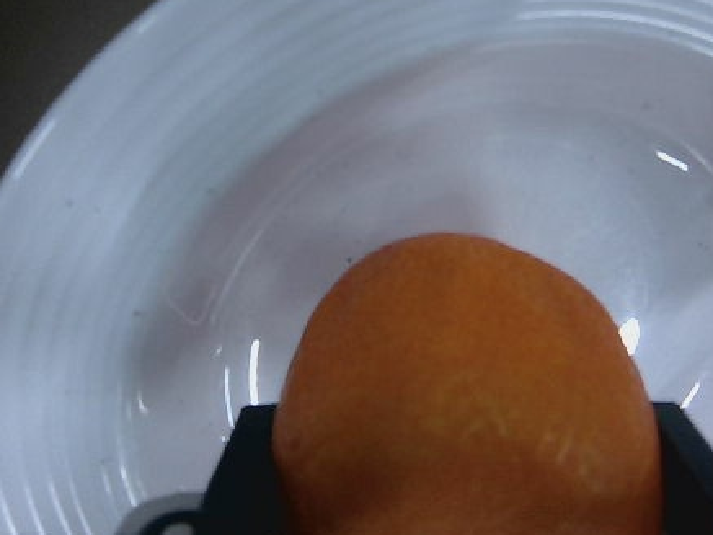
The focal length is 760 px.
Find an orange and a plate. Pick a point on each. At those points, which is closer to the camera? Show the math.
Orange: at (465, 410), depth ≈ 12.0 cm
Plate: at (625, 67), depth ≈ 15.0 cm
Compare the depths: 12.0 < 15.0
Closer: orange
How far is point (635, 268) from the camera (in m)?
0.19
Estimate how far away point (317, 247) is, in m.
0.17
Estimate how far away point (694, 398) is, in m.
0.20
